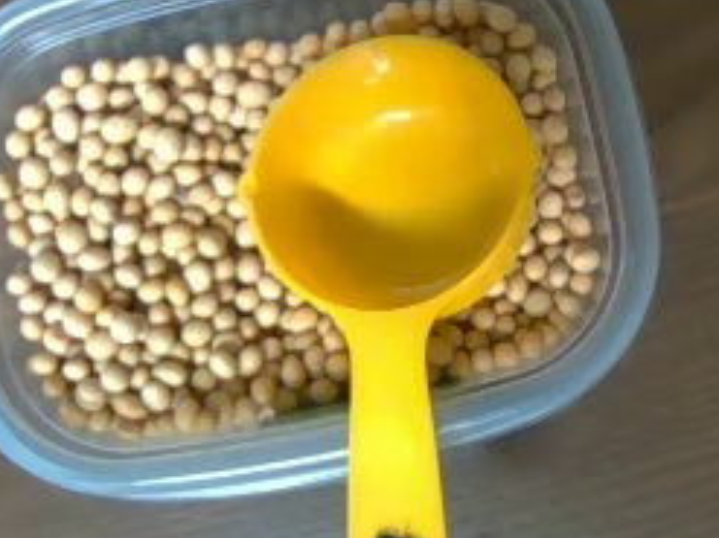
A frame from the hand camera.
How far from the spot at pixel (x=344, y=269) is the spot at pixel (x=545, y=222)? (Unit: centimetres) No need to be exact. Write numbers in words.
Five centimetres

What distance separates the spot at pixel (x=315, y=513) from the camera? (Unit: centimetres) No need to be exact. Write numbers in words.
Twenty-eight centimetres

Tell me: the spot at pixel (x=27, y=298) or the spot at pixel (x=647, y=120), which is nearer the camera?
The spot at pixel (x=27, y=298)

depth of the spot at pixel (x=592, y=254)
(Unit: centimetres) No need to be exact. Write numbers in words.
Twenty-one centimetres

Please report the distance between the lens and the spot at pixel (x=344, y=269). (Unit: centimetres) No need to be exact. Write numbers in words.
Twenty-two centimetres

What is the true 3D distance from the spot at pixel (x=167, y=298) to the spot at pixel (x=592, y=254)? (Unit: centimetres) No need to be exact. Write numbers in words.
Ten centimetres

Range to the spot at pixel (x=167, y=298)? (Unit: centimetres) No need to be exact. Write numbers in words.
Twenty-three centimetres

